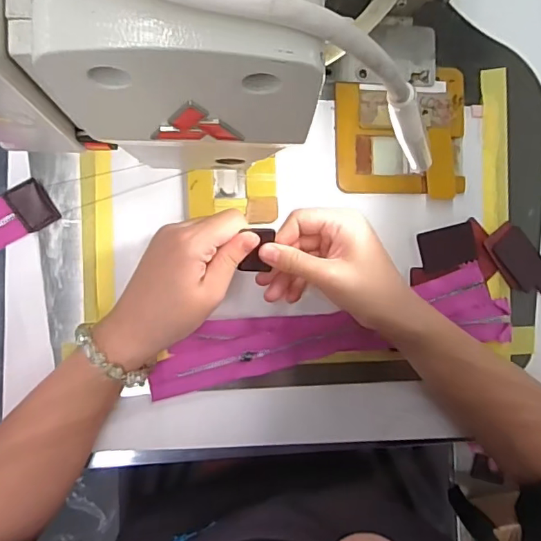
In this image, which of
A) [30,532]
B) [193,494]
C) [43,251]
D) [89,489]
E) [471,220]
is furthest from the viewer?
[89,489]

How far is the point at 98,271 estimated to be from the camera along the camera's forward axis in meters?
0.397

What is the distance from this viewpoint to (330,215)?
354mm

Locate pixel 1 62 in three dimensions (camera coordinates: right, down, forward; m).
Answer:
(-0.089, -0.069, 0.166)

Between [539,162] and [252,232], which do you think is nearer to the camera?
[252,232]

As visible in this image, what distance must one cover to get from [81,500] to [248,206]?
1.399ft

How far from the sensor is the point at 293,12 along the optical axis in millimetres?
147

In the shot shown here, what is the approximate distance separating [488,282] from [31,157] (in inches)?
15.41

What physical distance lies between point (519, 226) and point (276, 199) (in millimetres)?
220

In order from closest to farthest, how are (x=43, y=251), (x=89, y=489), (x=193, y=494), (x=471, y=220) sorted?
(x=43, y=251)
(x=471, y=220)
(x=193, y=494)
(x=89, y=489)

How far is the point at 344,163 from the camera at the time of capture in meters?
0.418

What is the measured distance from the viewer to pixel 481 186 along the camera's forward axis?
1.410 feet

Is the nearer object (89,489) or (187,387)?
(187,387)

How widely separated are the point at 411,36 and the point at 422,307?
0.766ft

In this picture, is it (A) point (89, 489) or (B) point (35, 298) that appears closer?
(B) point (35, 298)

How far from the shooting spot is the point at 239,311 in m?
0.401

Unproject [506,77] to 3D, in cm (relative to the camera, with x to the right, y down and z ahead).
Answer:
(21.2, -17.3, 43.6)

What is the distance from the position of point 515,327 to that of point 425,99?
0.216 metres

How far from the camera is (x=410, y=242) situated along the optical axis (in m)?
0.427

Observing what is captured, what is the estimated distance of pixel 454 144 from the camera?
430mm

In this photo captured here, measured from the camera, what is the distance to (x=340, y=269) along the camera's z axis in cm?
34.2

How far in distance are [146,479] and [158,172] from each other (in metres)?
0.324

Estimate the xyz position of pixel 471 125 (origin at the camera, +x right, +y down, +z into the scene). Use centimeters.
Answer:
(17.7, -12.8, 43.0)
